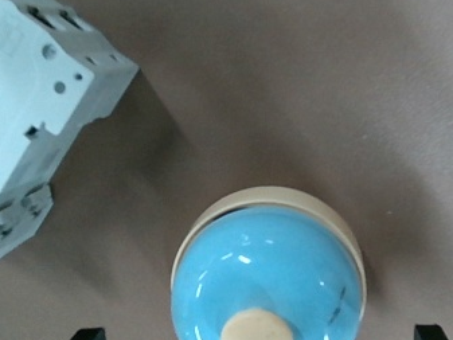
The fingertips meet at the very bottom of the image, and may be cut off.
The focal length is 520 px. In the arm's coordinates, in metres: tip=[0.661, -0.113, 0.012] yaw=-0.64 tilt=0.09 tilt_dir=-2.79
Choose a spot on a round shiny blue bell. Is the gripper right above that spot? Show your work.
Round shiny blue bell: at (266, 309)
Where the gripper would land: (260, 335)
Offset right in the picture ≈ 0.004 m
Offset up in the picture ≈ 0.018 m
Picture right, in the arm's axes = (cos(yaw), sin(yaw)) = (cos(-0.64), sin(-0.64)) = (0.802, -0.597)
Picture up, in the arm's axes = (-sin(yaw), cos(yaw)) = (0.597, 0.802)
Move = offset right × picture right + offset up × picture up = 0.004 × (0.802, -0.597) + 0.018 × (0.597, 0.802) = (0.014, 0.012) m
Goal = tip + move = (0.661, -0.113) + (0.014, 0.012) = (0.675, -0.101) m
Distance to move = √(0.014² + 0.012²) = 0.018 m
Lined up (within 0.02 m)? 0.018 < 0.02, so yes
